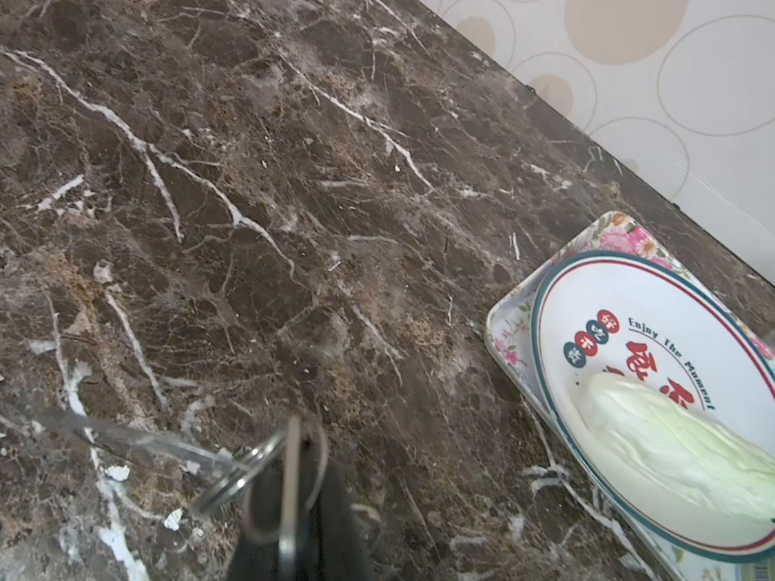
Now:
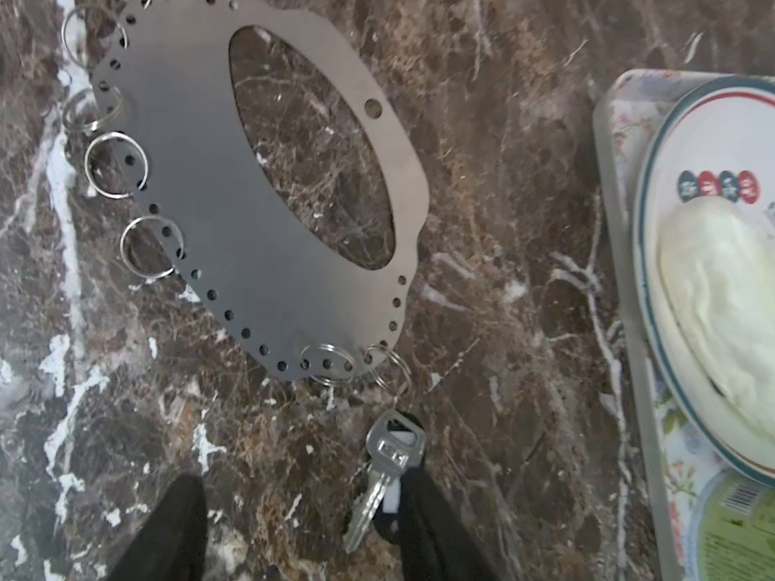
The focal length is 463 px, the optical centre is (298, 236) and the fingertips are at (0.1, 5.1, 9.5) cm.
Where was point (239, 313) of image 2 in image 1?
out of view
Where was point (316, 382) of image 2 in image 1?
out of view
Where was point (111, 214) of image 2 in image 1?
out of view
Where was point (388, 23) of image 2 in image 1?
[328, 390]
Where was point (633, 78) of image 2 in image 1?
[497, 308]
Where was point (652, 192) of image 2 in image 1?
[551, 378]
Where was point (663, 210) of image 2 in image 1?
[568, 383]
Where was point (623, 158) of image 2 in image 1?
[522, 363]
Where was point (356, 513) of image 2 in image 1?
out of view
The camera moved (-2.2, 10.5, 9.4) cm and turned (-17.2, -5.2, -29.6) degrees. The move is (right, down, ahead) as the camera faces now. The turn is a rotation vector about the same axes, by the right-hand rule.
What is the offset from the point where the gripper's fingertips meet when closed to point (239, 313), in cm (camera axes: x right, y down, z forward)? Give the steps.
In image 1: out of view, so can't triangulate
Depth ≈ 18.2 cm
Right of the camera ≈ -2.3 cm
Down from the camera ≈ 2.8 cm
From the fingertips = (right, down, depth) - fingertips = (-2.3, 2.8, 18.2) - (0.1, 5.1, 9.5) = (-2.4, -2.3, 8.7) cm
If I closed now, would that point be between the fingertips? no
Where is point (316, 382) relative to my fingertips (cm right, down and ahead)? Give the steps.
In image 1: out of view, so can't triangulate
Depth ≈ 19.2 cm
Right of the camera ≈ 0.8 cm
Down from the camera ≈ 5.7 cm
From the fingertips = (right, down, depth) - fingertips = (0.8, 5.7, 19.2) - (0.1, 5.1, 9.5) = (0.7, 0.6, 9.7) cm
If I closed now, would that point be between the fingertips? no
